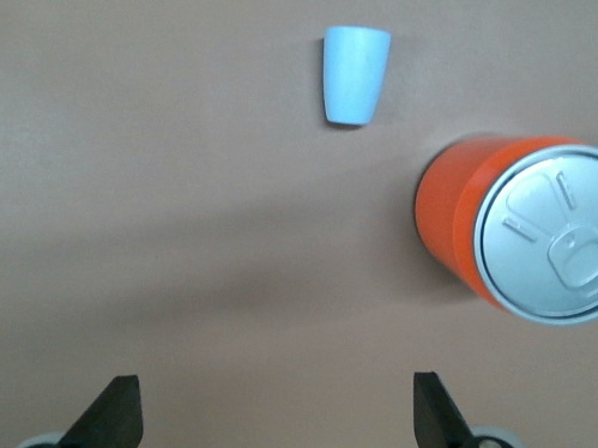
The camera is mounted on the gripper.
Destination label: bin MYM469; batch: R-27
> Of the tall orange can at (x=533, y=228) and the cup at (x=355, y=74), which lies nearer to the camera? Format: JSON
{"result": "tall orange can"}
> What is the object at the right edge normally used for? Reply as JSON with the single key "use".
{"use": "holding food or drink"}
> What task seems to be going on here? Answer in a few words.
Probably picking up tabletop objects
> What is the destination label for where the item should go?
The destination label is MYM469.
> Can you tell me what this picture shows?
A light blue cup-shaped object and an orange can with a silver pull-tab lid are on a plain greyish-brown surface, with two dark gripper fingers at the bottom edge.
